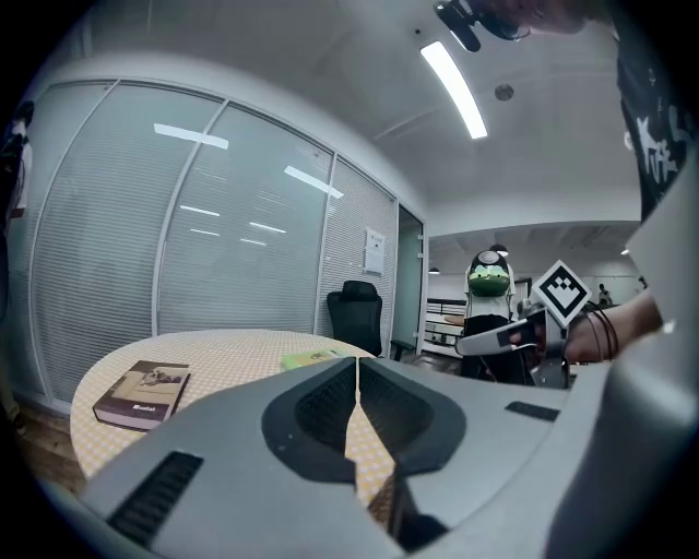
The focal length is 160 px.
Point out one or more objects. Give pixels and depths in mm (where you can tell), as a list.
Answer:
- green book [311, 358]: 533 mm
- brown book [142, 393]

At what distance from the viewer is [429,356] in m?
2.474

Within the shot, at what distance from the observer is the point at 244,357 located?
0.503 m

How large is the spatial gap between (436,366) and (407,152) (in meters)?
3.315

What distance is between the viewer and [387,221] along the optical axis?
1971mm

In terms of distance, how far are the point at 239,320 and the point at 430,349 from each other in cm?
287.1

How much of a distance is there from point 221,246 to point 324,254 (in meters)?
0.772

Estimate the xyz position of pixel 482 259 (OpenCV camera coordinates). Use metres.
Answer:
(1.059, -0.156, 1.132)

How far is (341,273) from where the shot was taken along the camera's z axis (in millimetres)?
1483

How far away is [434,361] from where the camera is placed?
2248mm

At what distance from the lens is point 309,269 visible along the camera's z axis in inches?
50.19

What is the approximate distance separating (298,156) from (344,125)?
88.4 centimetres

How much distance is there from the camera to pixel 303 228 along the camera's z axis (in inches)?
48.48

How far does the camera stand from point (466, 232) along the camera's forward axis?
7.497ft

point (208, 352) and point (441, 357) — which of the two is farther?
point (441, 357)

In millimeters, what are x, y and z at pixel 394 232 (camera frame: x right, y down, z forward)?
(565, -609, 2077)

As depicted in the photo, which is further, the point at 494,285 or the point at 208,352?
the point at 494,285

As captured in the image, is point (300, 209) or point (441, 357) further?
point (441, 357)
